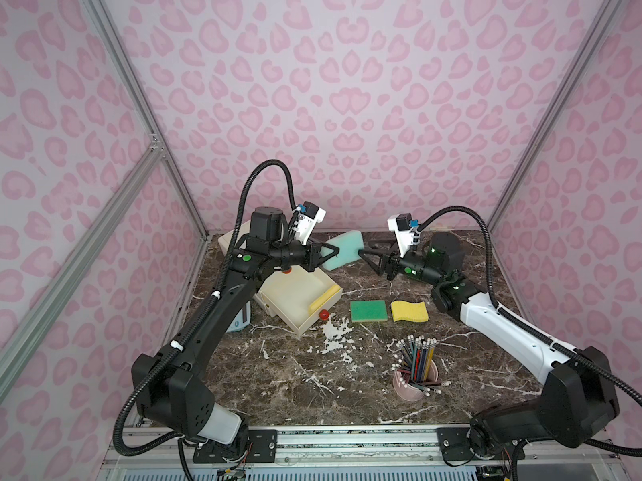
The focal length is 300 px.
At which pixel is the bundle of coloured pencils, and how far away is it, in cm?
(413, 356), 77.7 cm
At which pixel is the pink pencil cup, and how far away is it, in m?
(405, 393), 0.825 m
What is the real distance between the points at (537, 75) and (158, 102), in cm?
108.0
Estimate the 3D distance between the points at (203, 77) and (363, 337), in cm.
88.8
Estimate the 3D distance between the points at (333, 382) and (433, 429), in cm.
28.5
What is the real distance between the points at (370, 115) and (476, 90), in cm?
30.5
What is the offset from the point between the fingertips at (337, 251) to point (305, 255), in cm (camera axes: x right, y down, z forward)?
-7.2, 0.8, -7.3
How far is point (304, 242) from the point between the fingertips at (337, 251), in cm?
10.8
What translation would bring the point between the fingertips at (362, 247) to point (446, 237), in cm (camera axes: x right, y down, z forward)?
15.9, -1.8, -12.7
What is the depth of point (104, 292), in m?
0.754
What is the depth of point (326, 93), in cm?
87.5
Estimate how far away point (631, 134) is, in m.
0.698
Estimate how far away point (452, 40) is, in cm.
78.2
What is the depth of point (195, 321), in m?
0.467
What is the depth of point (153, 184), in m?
0.952
